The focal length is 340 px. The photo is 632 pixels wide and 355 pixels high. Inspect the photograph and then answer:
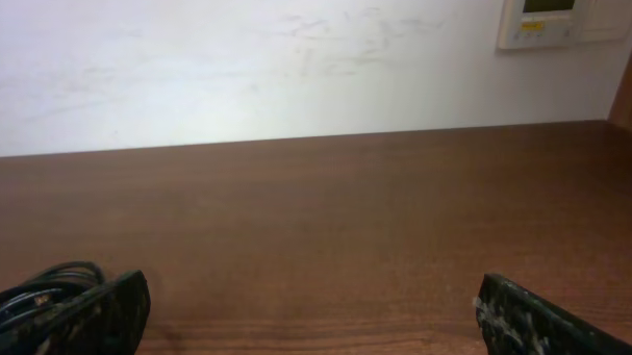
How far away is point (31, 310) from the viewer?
0.970 feet

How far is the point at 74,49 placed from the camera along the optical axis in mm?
537

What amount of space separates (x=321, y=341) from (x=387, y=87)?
448mm

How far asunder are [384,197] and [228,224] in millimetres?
201

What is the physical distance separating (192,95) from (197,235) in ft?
0.959

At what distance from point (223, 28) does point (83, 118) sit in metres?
0.303

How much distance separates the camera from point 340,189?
0.466 m

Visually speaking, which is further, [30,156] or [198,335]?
[30,156]

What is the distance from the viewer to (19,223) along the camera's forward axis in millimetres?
436

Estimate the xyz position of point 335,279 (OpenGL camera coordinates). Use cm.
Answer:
(1.9, -9.8, -32.7)

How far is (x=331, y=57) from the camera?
56.2 cm

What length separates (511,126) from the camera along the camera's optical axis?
626 mm

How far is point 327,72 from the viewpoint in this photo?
1.881 ft

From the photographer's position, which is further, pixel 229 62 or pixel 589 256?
pixel 229 62

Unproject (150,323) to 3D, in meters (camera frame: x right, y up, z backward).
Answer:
(-0.144, -0.127, -0.294)

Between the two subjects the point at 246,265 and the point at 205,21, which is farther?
the point at 205,21

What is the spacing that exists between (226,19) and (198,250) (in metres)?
0.363

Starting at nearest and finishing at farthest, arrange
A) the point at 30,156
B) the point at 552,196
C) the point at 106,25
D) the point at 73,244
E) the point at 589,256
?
the point at 589,256
the point at 73,244
the point at 552,196
the point at 106,25
the point at 30,156

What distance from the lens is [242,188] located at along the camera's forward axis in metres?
0.482

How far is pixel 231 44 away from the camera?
0.544 m

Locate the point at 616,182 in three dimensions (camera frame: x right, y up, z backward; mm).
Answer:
(399, -7, -446)

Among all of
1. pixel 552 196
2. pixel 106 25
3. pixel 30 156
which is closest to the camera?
pixel 552 196

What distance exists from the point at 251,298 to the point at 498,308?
26.1cm
